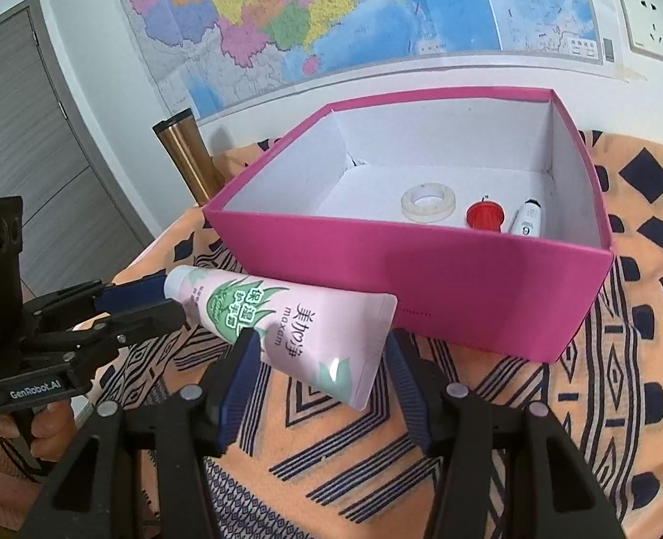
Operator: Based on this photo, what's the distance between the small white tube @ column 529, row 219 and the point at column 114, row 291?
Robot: 32.1 centimetres or so.
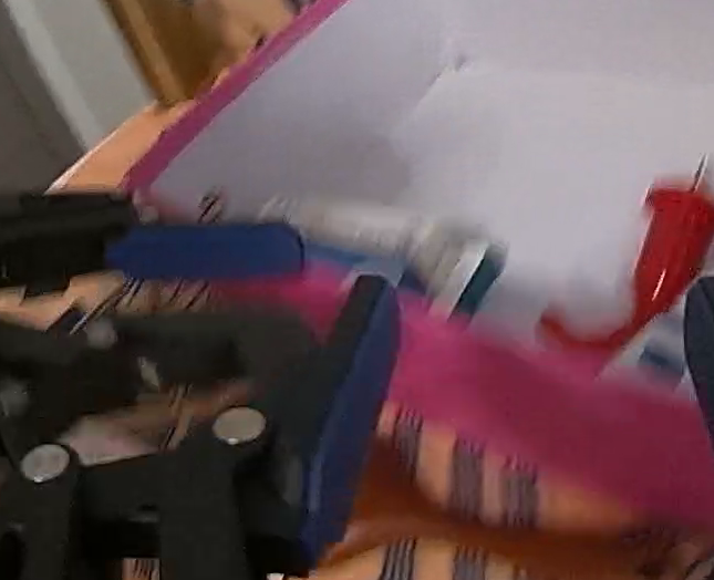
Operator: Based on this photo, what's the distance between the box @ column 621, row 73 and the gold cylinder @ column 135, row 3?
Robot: 42.8 centimetres or so.
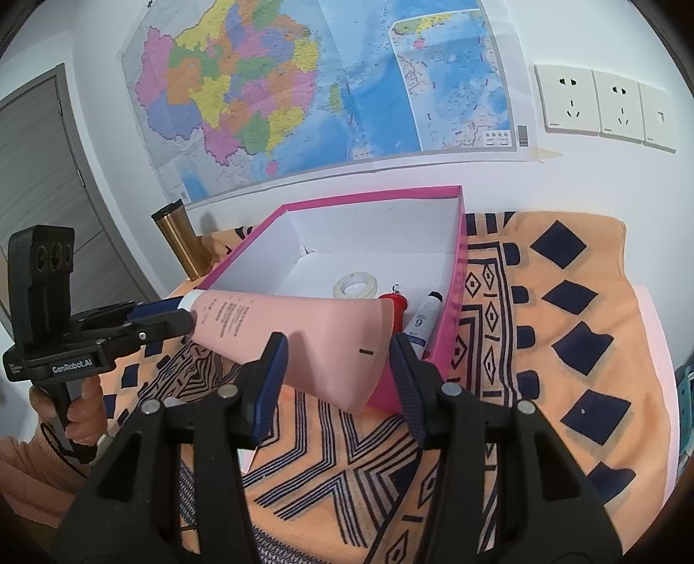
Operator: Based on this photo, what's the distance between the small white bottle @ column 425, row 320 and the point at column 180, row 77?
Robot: 67.2 centimetres or so.
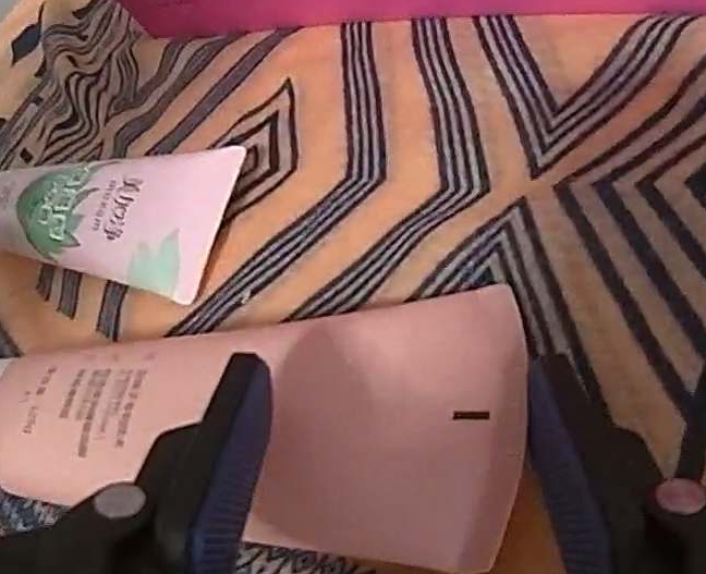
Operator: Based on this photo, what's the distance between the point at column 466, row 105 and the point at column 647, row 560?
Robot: 13.6 centimetres or so.
